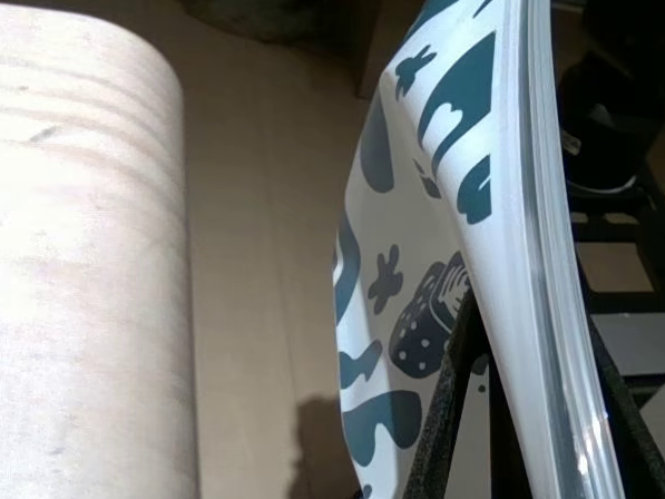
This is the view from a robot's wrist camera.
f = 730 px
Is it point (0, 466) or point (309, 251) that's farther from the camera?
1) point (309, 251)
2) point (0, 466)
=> 1
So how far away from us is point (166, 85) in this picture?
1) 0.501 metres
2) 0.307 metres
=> 2
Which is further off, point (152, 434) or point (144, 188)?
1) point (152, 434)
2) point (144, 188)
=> 2
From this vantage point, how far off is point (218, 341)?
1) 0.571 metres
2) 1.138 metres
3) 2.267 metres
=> 2
